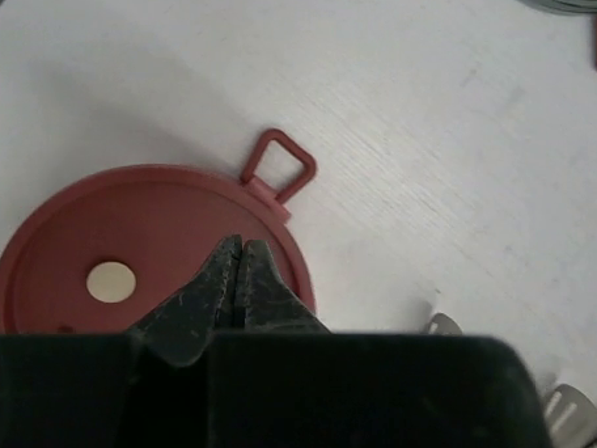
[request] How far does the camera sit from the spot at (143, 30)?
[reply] 27.2 cm
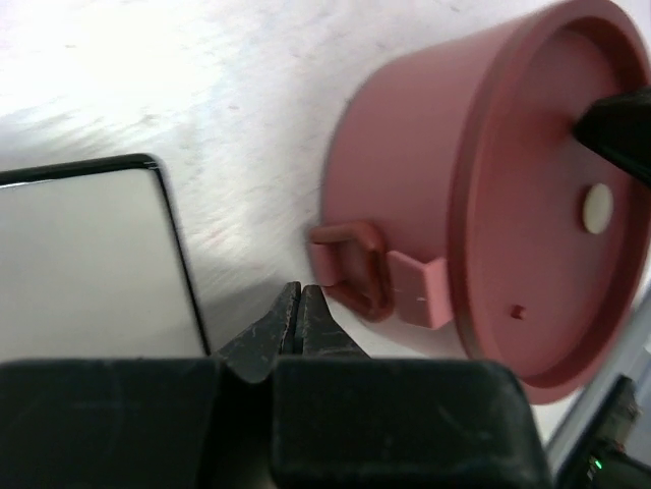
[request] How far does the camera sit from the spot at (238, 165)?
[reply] 14.2 cm
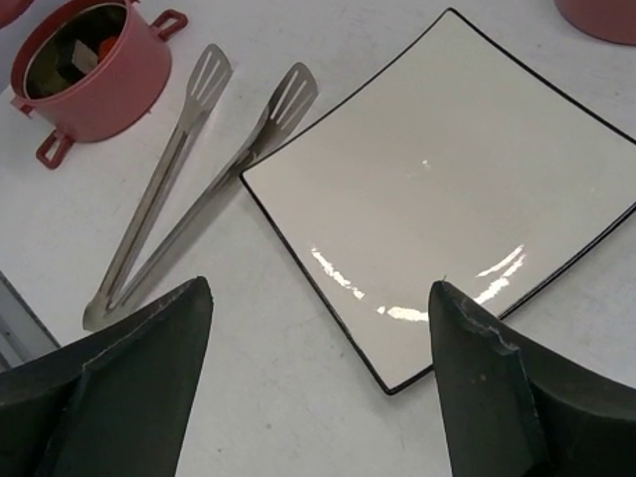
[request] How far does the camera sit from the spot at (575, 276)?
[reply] 32.0 cm
